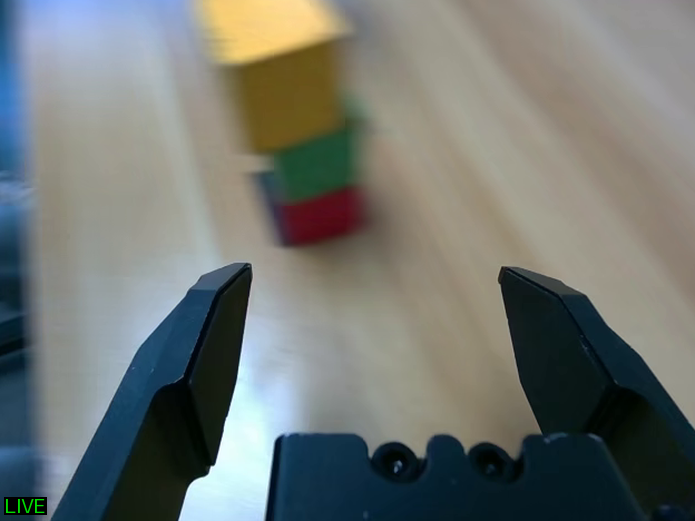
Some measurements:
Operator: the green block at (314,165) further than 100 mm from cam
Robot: yep
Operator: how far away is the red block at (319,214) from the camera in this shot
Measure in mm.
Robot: It's about 209 mm away.
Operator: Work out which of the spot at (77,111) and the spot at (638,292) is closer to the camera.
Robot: The spot at (638,292), I think.
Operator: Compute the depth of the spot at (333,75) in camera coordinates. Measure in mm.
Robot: Maybe 144 mm.
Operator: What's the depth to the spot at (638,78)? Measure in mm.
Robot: 294 mm, roughly.
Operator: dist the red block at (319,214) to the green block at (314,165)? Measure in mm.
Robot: Roughly 34 mm in a straight line.
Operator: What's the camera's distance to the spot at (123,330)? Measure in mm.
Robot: I'd say 206 mm.
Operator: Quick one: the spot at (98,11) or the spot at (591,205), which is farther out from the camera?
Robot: The spot at (98,11), I'd say.
